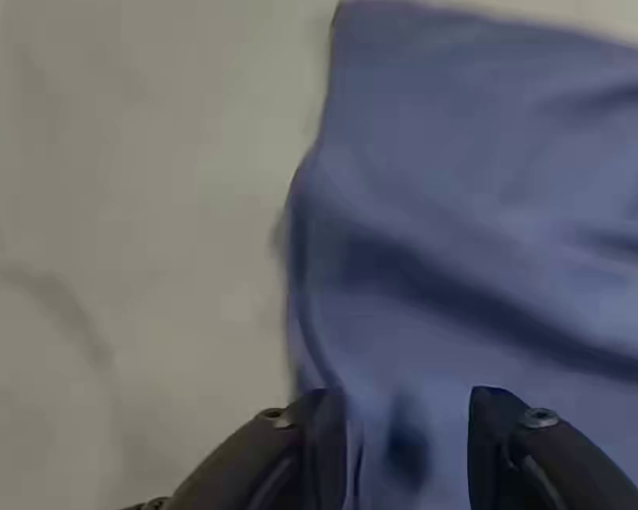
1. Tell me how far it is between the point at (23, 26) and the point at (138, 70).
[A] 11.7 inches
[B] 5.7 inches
B
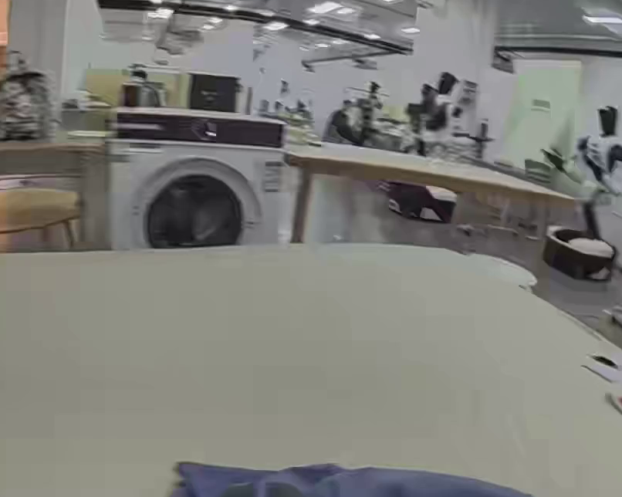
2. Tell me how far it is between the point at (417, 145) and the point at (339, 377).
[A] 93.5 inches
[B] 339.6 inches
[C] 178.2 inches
C
